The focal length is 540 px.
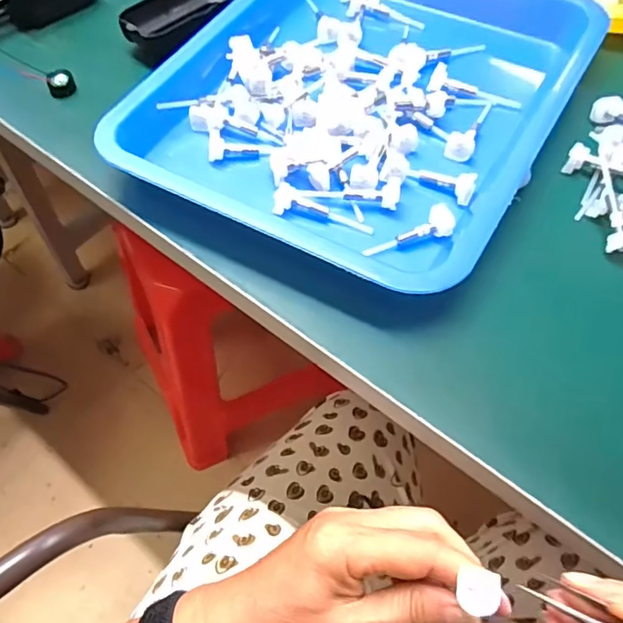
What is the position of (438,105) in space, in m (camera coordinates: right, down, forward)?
(0.086, -0.142, 0.412)

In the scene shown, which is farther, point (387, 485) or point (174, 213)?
point (387, 485)

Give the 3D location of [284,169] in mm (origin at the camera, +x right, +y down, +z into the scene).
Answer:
(-20, -92, 370)

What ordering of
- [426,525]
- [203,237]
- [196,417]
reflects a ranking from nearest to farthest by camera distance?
[426,525], [203,237], [196,417]

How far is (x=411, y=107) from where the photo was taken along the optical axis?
41.1cm

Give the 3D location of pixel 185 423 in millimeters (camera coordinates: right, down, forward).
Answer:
(-218, 193, 891)

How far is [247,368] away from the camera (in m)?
1.120

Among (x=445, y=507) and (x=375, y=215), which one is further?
(x=445, y=507)

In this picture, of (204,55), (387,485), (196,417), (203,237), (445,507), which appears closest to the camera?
(203,237)

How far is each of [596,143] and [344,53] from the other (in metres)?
0.191

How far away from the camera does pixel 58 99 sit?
440 millimetres

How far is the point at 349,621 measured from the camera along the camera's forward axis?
0.734 feet

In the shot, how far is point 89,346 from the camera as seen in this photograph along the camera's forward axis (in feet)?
3.831

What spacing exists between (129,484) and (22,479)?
0.212 metres

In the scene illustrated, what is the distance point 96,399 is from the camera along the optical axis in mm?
1125

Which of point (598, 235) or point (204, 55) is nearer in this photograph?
point (598, 235)

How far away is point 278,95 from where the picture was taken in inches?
16.51

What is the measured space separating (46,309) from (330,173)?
3.563 ft

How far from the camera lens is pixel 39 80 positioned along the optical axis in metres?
0.444

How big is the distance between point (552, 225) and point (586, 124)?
106mm

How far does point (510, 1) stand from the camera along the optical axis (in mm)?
489

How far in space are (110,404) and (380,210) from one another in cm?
93.4

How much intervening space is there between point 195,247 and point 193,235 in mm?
11
